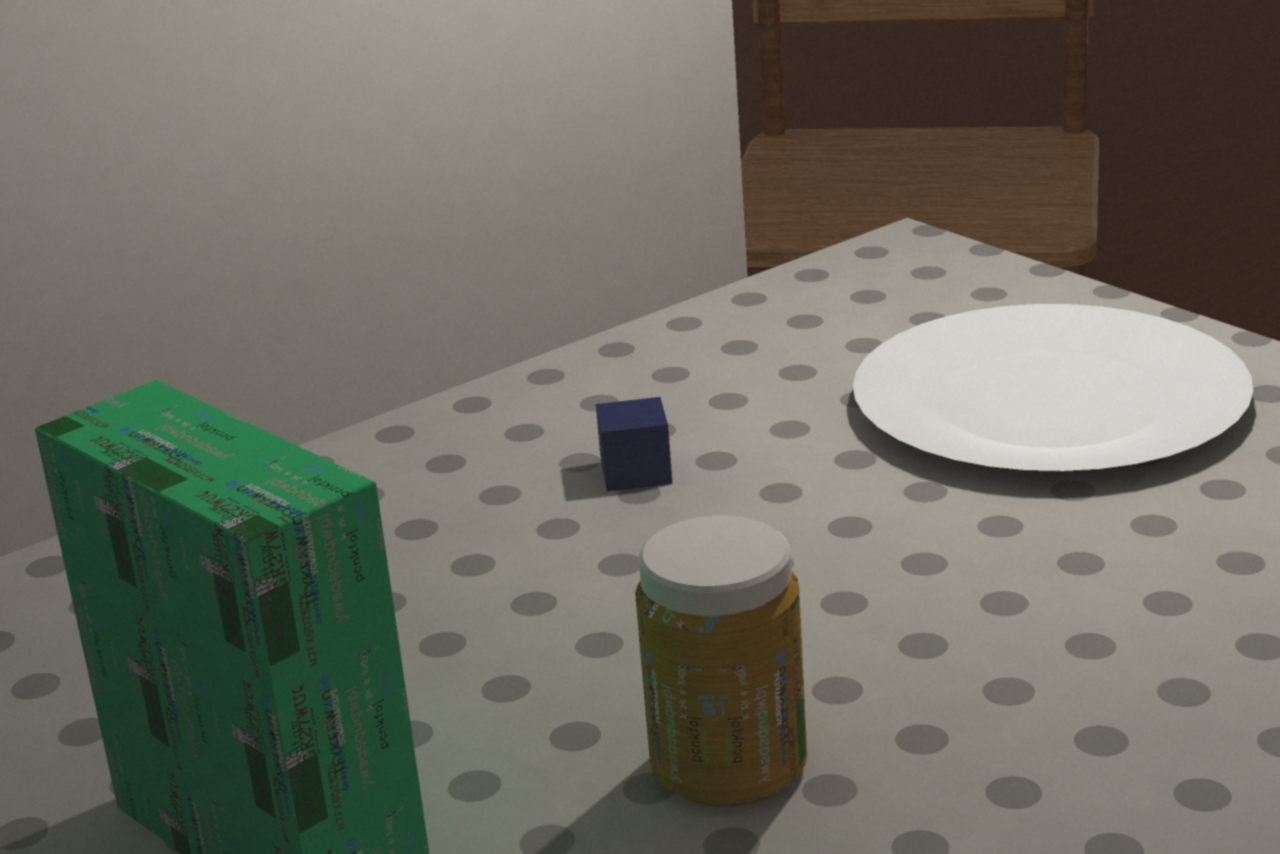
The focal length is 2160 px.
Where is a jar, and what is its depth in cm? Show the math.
Pixel: (721, 660)
Opposite edges: (710, 516), (735, 805)
Size in pixels = √((735 - 710)² + (805 - 516)²) = 290 px
Physical size ≈ 12.8 cm
Distance = focal length × physical size / size in pixels = 2160 × 12.8 / 290 = 95.3 cm
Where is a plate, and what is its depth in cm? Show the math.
Pixel: (1053, 387)
Opposite edges: (853, 387), (1252, 387)
Size in pixels = 1252 - 853 = 399 px
Physical size ≈ 23.4 cm
Distance = focal length × physical size / size in pixels = 2160 × 23.4 / 399 = 126.7 cm
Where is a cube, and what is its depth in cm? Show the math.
Pixel: (634, 444)
Opposite edges: (629, 400), (639, 487)
Size in pixels = √((639 - 629)² + (487 - 400)²) = 88 px
Physical size ≈ 5.2 cm
Distance = focal length × physical size / size in pixels = 2160 × 5.2 / 88 = 127.6 cm
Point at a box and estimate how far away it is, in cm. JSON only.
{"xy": [234, 630], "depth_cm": 84.2}
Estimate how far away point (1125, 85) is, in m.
4.339
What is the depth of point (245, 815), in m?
0.897
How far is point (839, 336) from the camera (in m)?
1.420
